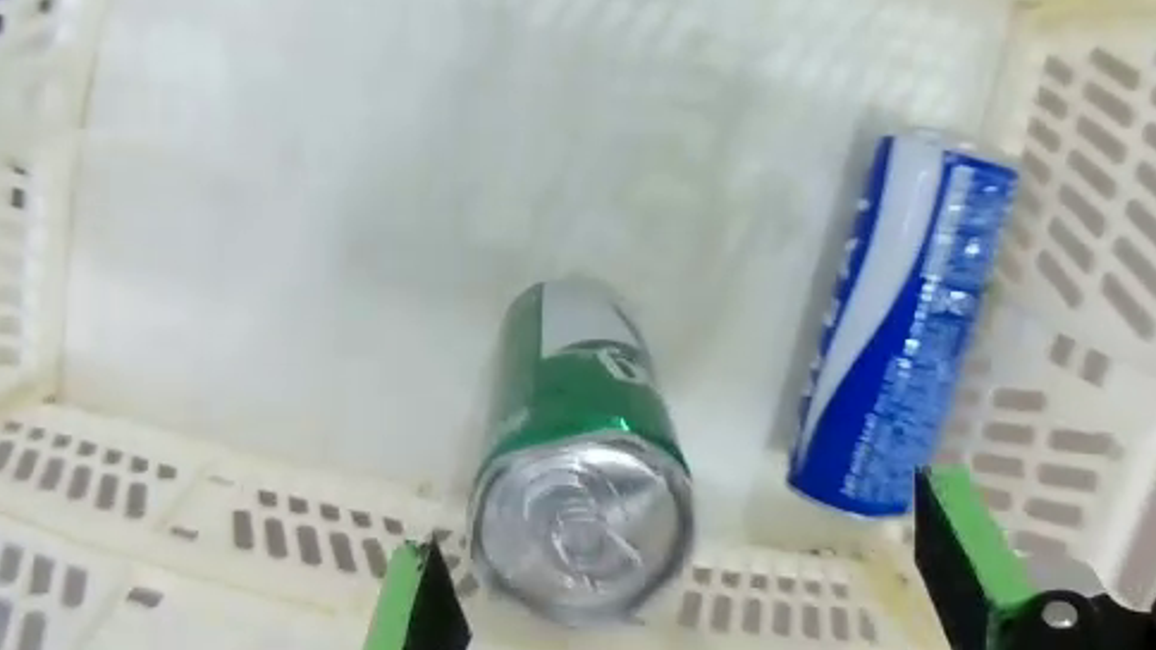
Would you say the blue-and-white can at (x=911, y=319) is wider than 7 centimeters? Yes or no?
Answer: no
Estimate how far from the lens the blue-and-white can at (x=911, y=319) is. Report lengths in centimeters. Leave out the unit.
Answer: 27.8
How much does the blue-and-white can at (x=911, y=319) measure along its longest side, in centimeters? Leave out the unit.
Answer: 13.0
